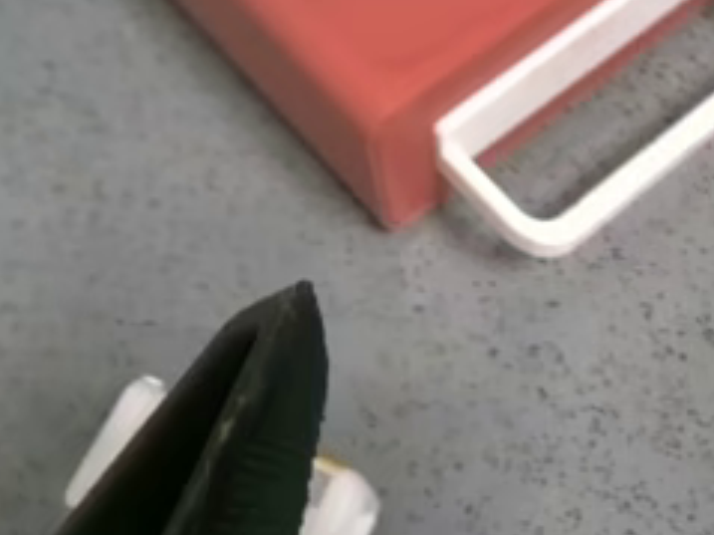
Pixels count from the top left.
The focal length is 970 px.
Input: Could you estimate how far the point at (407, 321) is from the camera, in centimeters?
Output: Estimated at 34.7 cm.
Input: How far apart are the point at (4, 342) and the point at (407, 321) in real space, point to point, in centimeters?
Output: It's about 13.7 cm.
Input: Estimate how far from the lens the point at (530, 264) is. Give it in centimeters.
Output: Close to 34.9 cm.
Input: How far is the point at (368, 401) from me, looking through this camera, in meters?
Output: 0.337 m from the camera.
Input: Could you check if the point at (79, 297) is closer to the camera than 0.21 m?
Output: No
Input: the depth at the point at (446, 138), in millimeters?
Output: 314 mm.
